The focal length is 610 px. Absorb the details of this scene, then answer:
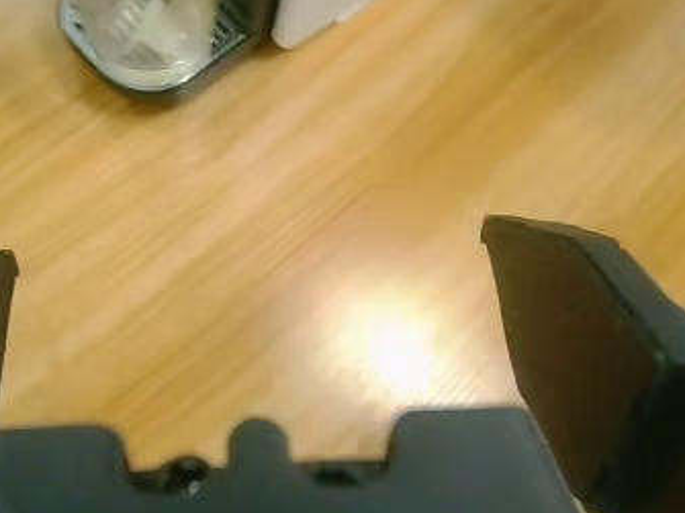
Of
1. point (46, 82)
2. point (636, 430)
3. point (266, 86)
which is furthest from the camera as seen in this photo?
point (266, 86)

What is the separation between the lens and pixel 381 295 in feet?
1.091

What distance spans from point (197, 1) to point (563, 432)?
0.770ft

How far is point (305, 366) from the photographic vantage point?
308 mm

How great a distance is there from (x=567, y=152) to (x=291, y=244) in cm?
18.2

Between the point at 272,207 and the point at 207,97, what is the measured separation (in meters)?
0.074

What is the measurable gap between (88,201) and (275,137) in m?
0.108

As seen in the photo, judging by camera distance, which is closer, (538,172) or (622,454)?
(622,454)

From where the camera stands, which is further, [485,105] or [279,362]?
[485,105]

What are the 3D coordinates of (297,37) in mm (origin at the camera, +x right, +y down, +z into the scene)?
(-26, -124, 355)

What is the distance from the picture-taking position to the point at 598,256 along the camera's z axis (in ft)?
0.320

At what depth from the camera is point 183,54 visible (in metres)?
0.292

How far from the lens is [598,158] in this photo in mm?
401

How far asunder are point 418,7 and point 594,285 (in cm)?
34.3

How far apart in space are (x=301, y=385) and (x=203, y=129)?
149 mm

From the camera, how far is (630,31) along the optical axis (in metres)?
0.440

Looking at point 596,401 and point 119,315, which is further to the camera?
point 119,315

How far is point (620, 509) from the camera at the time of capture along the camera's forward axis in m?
0.091

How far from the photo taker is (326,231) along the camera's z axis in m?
0.335

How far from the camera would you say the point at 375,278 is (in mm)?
335

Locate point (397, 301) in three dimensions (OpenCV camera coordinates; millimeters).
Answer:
(29, 24, 334)

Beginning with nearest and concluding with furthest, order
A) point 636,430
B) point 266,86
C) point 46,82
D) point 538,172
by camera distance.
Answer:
point 636,430, point 46,82, point 266,86, point 538,172

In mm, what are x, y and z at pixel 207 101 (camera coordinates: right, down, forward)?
(-75, -87, 338)
